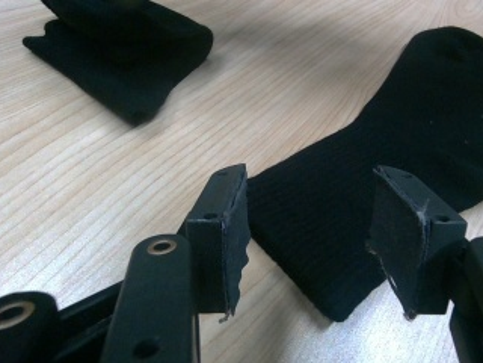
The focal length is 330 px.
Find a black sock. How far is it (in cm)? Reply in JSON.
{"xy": [126, 50], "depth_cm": 17.0}
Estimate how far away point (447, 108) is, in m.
0.214
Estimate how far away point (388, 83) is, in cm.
22.3
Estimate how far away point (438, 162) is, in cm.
18.3
